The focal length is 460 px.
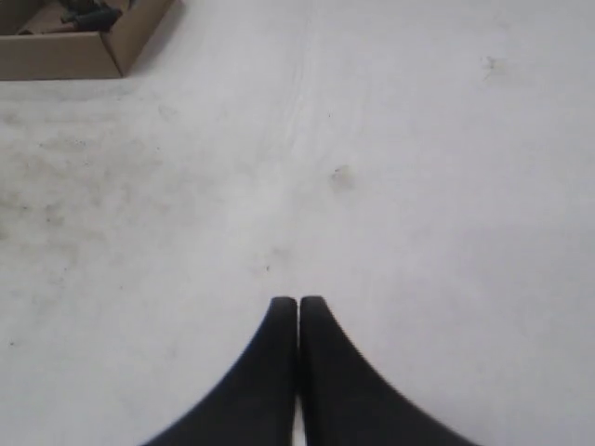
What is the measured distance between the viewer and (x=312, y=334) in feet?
0.31

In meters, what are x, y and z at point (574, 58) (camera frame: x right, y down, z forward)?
(0.193, -0.101, 0.320)

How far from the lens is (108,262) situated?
24.8 centimetres

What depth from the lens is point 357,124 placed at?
300mm

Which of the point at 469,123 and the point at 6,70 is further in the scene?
the point at 6,70

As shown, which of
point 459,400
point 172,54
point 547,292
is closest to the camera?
point 459,400

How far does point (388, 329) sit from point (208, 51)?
0.27m

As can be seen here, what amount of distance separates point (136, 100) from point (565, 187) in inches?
11.39

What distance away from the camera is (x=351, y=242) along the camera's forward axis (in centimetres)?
23.9

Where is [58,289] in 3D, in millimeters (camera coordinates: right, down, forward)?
(-126, 46, 240)

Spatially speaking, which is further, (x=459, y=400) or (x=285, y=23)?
(x=285, y=23)

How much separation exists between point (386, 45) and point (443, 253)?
19.4 cm

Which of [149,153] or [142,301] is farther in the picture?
[149,153]

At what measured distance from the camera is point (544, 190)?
249 millimetres

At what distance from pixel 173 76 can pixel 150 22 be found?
0.09m

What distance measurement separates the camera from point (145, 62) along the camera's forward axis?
37.4 cm

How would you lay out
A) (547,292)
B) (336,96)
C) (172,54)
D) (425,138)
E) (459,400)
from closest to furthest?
(459,400)
(547,292)
(425,138)
(336,96)
(172,54)

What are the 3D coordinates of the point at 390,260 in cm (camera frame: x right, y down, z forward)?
(4.6, 2.9, 22.9)

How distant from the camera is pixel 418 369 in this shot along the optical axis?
7.61 inches

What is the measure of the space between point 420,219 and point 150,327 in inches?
5.83

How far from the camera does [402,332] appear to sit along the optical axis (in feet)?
0.67

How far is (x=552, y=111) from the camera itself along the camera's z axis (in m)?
0.29

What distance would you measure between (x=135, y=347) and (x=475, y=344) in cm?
15.4
